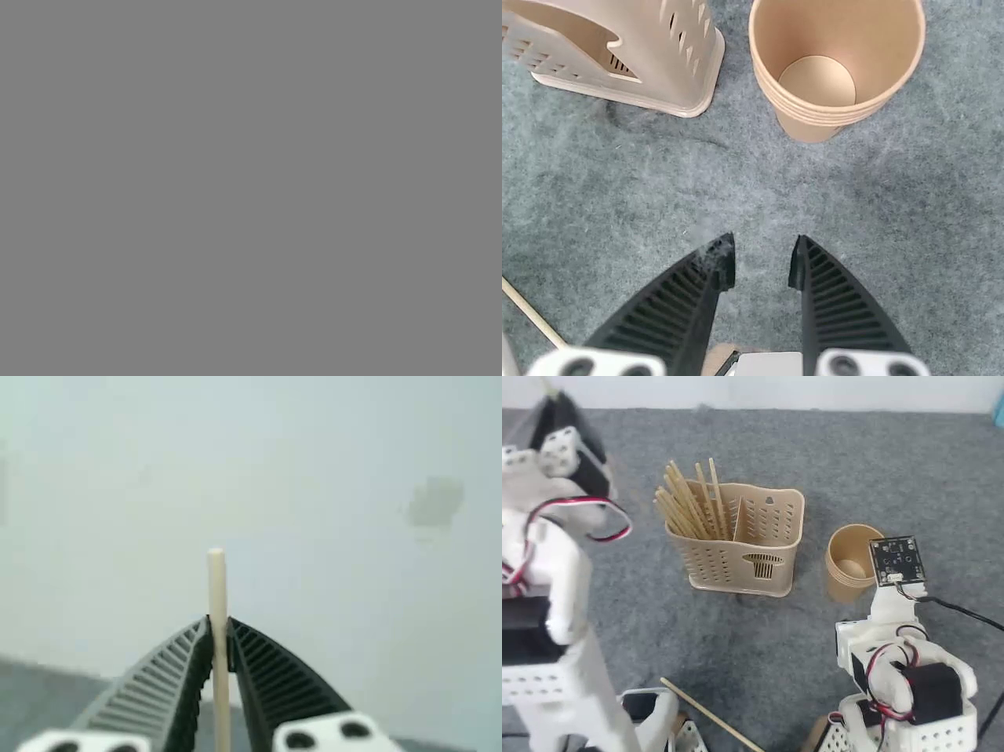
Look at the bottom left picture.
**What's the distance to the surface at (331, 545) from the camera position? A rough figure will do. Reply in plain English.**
Somewhere near 46 centimetres.

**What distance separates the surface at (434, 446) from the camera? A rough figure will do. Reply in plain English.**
About 41 centimetres.

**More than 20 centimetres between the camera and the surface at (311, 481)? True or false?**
True

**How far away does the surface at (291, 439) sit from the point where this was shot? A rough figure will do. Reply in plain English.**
It's about 41 centimetres away.

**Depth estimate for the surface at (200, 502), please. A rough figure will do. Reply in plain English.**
It's 45 centimetres away.

